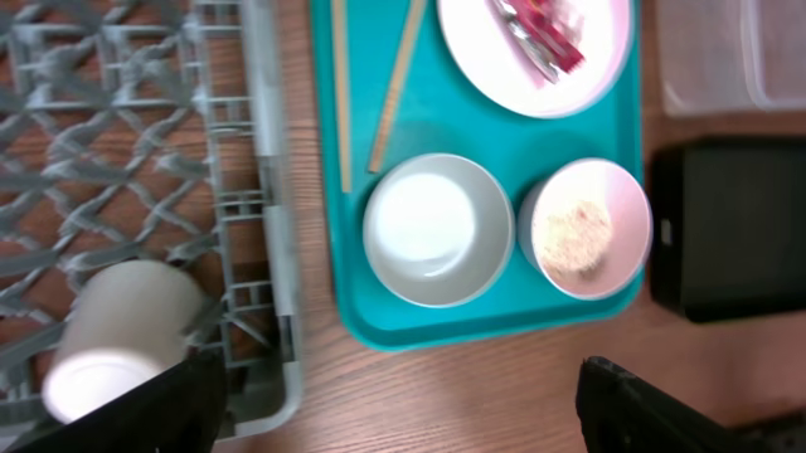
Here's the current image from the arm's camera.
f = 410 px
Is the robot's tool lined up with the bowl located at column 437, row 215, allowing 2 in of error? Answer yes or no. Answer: no
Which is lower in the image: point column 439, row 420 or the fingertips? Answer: point column 439, row 420
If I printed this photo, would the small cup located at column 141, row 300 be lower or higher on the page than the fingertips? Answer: higher
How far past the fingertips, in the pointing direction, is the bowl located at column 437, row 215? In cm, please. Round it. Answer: roughly 26 cm
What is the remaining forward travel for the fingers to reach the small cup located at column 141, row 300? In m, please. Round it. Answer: roughly 0.13 m
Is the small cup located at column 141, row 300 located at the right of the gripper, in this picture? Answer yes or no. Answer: no
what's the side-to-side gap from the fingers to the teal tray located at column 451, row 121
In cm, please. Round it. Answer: 4 cm to the right
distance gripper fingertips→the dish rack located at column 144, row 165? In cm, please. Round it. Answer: roughly 29 cm
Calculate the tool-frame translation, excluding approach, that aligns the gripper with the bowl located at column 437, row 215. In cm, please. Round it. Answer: 3 cm to the right, 8 cm down
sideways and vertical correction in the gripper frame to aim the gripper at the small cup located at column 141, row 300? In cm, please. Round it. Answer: 16 cm to the left, 8 cm down
